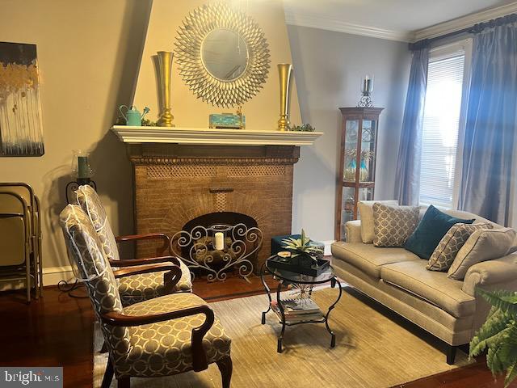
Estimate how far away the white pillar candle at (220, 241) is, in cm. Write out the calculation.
Edges: (219, 231), (219, 250)
True size ≈ 18.1 cm
Apparent size = 250 − 231 = 19 px
Focal length ≈ 380 px
Depth = focal length × true size / apparent size = 380 × 18.1 / 19 = 362.0 cm
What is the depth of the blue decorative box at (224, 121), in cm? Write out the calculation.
Edges: (208, 120), (245, 121)
True size ≈ 34.9 cm
Apparent size = √((245 − 208)² + (121 − 120)²) = 37 px
Depth = focal length × true size / apparent size = 380 × 34.9 / 37 = 358.4 cm
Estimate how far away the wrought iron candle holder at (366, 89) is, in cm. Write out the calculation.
Edges: (370, 77), (363, 107)
True size ≈ 37.3 cm
Apparent size = √((370 − 363)² + (107 − 77)²) = 31 px
Depth = focal length × true size / apparent size = 380 × 37.3 / 31 = 457.2 cm
